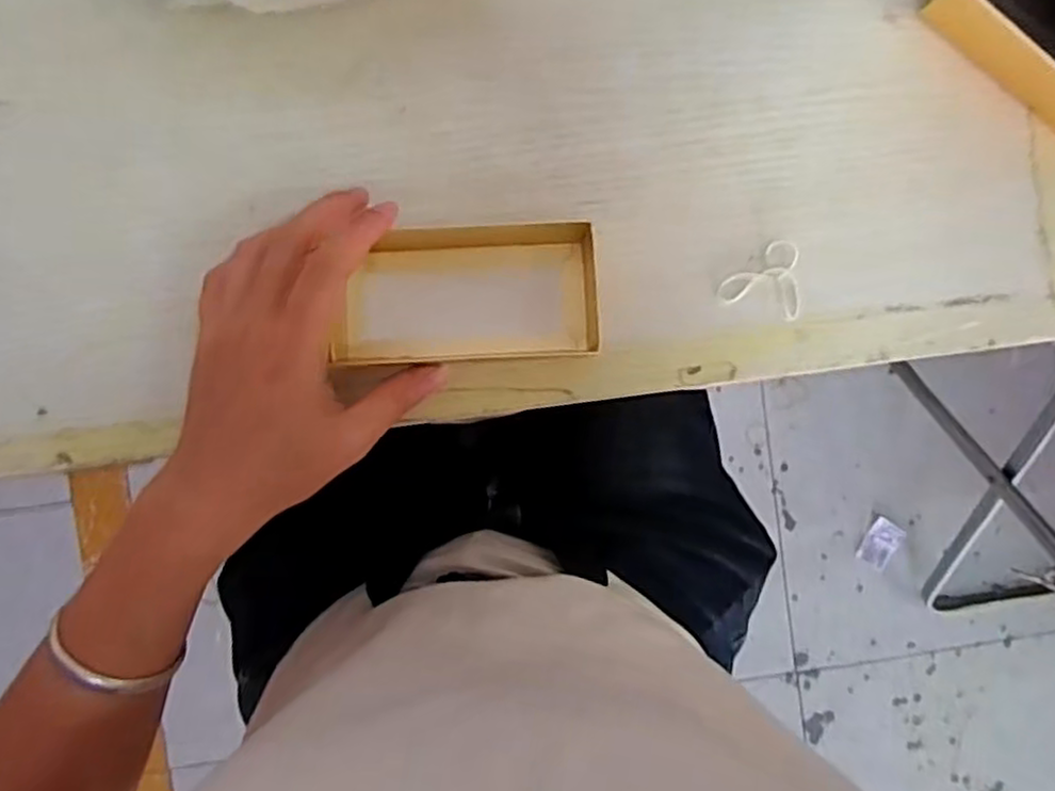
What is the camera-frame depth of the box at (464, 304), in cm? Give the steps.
Edges: (345, 300), (597, 286)
Real size parallel to the image plane: about 11.3 cm
Size in the image = sqrt((597 - 345)^2 + (300 - 286)^2) = 252 px
Focal length: about 760 px
Depth = focal length * real size / size in the image = 760 * 11.3 / 252 = 34.1 cm
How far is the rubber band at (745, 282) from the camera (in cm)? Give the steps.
Edges: (716, 292), (800, 292)
Real size parallel to the image plane: about 4.0 cm
Size in the image = 800 - 716 = 84 px
Depth = focal length * real size / size in the image = 760 * 4.0 / 84 = 36.2 cm
